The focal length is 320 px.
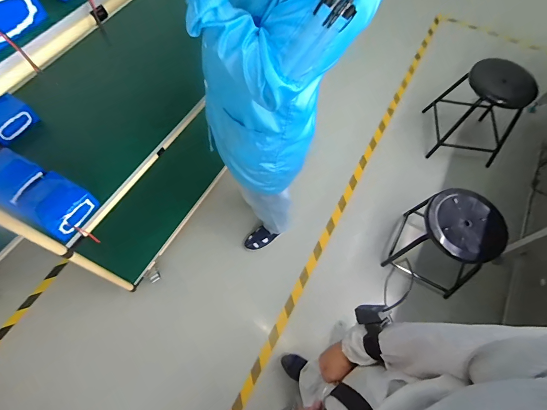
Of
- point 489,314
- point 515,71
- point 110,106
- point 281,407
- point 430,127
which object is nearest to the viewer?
point 110,106

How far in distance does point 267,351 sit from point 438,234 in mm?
860

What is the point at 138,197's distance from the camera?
1.420 meters

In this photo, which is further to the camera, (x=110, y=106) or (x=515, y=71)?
(x=515, y=71)

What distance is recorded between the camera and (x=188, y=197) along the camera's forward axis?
61.74 inches

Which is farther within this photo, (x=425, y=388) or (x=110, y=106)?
(x=110, y=106)

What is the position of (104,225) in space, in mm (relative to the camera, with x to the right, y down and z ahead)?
(-705, 85, 1309)

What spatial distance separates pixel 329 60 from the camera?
54.6 centimetres

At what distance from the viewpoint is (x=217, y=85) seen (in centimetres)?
76.4

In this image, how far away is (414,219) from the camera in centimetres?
156.7

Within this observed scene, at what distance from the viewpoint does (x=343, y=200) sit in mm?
1677

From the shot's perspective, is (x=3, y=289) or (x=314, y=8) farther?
(x=3, y=289)

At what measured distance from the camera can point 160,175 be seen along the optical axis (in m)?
1.467

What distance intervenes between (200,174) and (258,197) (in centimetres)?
55.2

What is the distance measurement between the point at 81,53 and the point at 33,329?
1.268 metres

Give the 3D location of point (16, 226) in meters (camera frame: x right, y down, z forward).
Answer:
(-0.594, 0.049, 0.723)

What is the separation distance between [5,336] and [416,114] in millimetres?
2344

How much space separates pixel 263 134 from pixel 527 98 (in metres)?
1.312

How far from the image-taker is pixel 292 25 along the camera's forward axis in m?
0.498

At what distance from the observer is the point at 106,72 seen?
0.937m

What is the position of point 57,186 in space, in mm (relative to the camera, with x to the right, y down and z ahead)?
(-608, -53, 883)

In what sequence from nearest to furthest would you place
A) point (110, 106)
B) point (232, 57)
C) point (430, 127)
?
point (232, 57) < point (110, 106) < point (430, 127)

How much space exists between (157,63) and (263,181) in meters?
0.500
